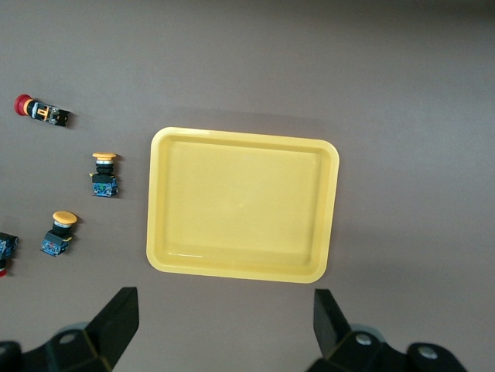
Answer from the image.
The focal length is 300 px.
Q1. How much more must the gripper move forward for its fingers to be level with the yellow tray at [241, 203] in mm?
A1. roughly 403 mm

